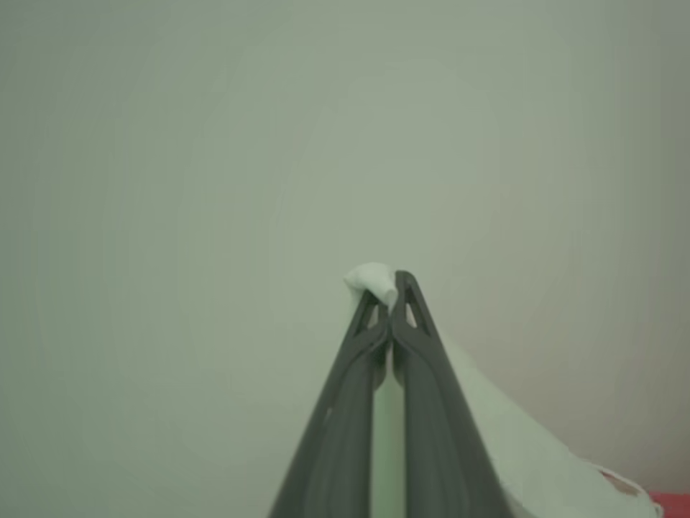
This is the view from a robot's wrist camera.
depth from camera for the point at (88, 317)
~0.223m
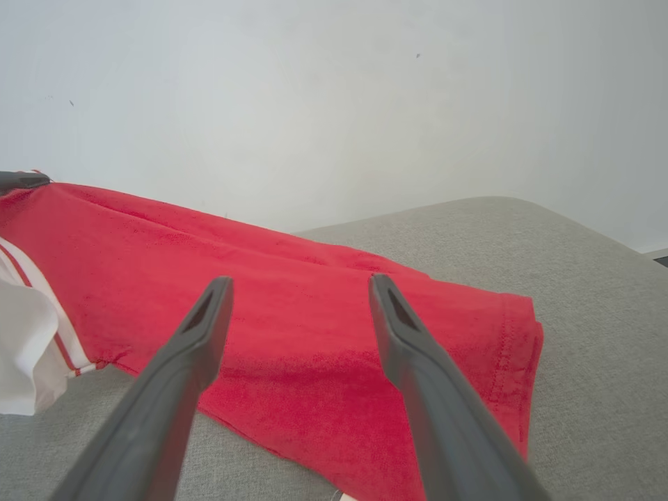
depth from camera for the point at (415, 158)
~0.643m
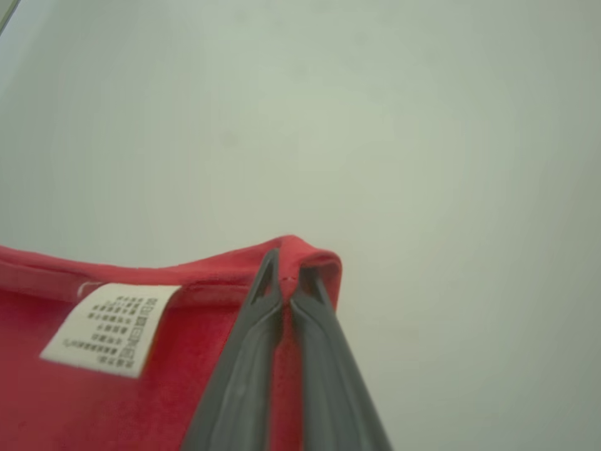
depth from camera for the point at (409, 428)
~0.492m
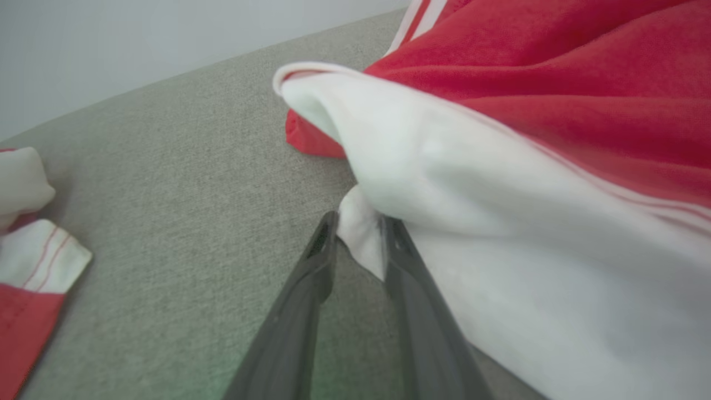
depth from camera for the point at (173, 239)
~0.112m
